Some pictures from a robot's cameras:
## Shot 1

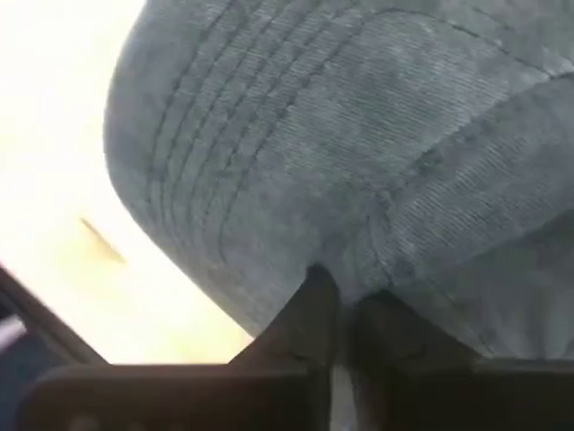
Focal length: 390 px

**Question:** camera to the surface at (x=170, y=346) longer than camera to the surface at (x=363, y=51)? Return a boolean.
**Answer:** True

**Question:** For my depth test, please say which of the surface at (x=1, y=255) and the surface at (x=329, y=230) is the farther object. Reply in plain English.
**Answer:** It's the surface at (x=1, y=255).

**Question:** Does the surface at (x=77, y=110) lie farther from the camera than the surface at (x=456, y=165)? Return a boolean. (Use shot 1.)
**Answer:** True

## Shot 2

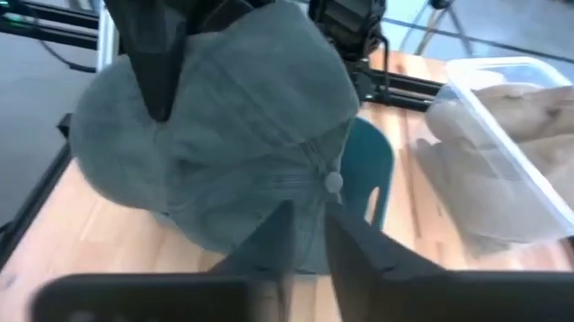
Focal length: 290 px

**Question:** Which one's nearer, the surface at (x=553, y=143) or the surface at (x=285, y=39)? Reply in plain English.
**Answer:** The surface at (x=285, y=39) is nearer.

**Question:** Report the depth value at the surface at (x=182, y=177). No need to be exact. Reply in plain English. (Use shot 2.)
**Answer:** I'd say 13 centimeters.

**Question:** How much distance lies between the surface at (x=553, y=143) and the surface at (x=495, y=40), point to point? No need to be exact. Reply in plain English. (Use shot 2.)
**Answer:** They're about 297 centimeters apart.

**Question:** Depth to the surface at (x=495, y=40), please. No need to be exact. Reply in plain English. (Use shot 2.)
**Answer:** Somewhere near 263 centimeters.

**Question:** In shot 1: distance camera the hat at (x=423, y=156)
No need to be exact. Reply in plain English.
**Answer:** It's roughly 9 centimeters from the lens.

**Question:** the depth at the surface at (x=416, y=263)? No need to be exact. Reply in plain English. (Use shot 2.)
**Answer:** Somewhere near 6 centimeters.

